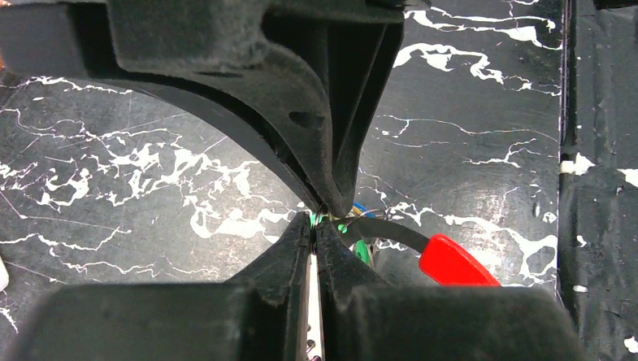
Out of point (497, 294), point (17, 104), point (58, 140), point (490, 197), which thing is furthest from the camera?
point (17, 104)

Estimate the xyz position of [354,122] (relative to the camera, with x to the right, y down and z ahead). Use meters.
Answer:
(0.013, -0.022, 0.132)

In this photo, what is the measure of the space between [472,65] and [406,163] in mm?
88

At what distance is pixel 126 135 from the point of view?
27.3 centimetres

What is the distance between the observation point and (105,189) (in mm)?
255

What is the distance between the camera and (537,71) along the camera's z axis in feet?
0.759

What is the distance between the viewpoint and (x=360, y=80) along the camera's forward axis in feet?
0.356

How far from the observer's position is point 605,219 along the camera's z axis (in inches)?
7.50

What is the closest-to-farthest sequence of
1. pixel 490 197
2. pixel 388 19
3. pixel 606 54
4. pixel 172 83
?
1. pixel 172 83
2. pixel 388 19
3. pixel 490 197
4. pixel 606 54

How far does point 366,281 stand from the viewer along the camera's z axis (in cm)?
7.6

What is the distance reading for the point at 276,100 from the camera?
0.070 meters

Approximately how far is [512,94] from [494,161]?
0.051 meters

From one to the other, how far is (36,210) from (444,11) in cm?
34.2

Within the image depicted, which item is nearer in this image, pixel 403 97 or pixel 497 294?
pixel 497 294

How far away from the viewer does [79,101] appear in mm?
298

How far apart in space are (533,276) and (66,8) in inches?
8.41

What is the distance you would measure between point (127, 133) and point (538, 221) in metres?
0.290

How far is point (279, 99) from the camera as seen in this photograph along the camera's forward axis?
0.231ft

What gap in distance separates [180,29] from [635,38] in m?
0.304

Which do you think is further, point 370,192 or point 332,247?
point 370,192

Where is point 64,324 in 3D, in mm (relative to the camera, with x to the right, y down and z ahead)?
(-22, 13, 31)

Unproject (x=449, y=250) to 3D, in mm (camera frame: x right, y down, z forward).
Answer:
(49, 26, 132)

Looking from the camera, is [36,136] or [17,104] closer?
[36,136]
